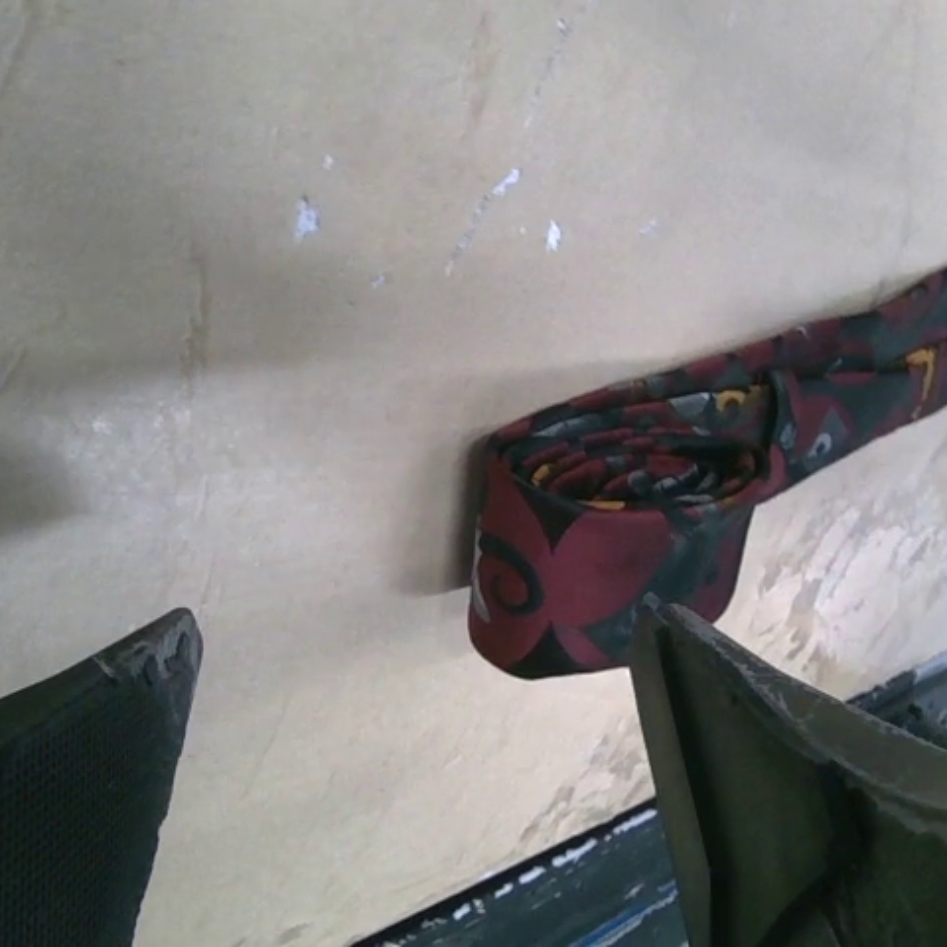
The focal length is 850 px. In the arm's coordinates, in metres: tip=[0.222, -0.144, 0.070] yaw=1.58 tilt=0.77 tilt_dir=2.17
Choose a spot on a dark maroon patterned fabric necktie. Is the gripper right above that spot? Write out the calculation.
Dark maroon patterned fabric necktie: at (634, 472)
Going straight down, the gripper lands at: (268, 502)
Gap right in the image ≈ 0.099 m
Gap up in the image ≈ -0.012 m, after correcting for the viewing angle (in raw pixels, the point is above the landing spot)
Image right, in the arm's axes = (cos(yaw), sin(yaw)) = (cos(1.58), sin(1.58)) = (-0.009, 1.000)
Image up, in the arm's axes = (-sin(yaw), cos(yaw)) = (-1.000, -0.009)
Move = gap right * image right + gap up * image up = 0.099 * (-0.009, 1.000) + (-0.012) * (-1.000, -0.009) = (0.011, 0.099) m
New position = tip + move = (0.222, -0.144) + (0.011, 0.099) = (0.233, -0.045) m
Distance to move = sqrt(0.011^2 + 0.099^2) = 0.100 m
Lined up (within 0.02 m)? 0.100 >= 0.02, so no
